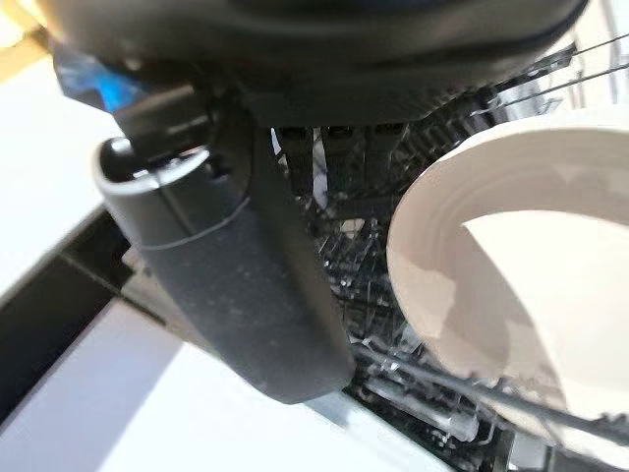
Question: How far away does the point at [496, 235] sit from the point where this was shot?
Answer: 0.191 meters

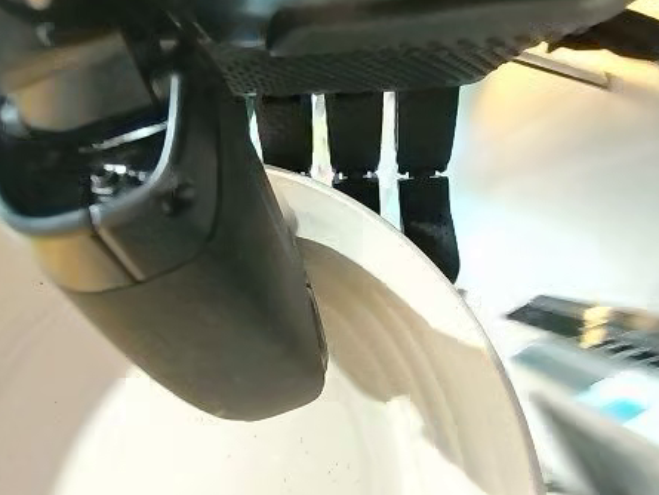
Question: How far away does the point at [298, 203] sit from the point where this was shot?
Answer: 0.112 meters

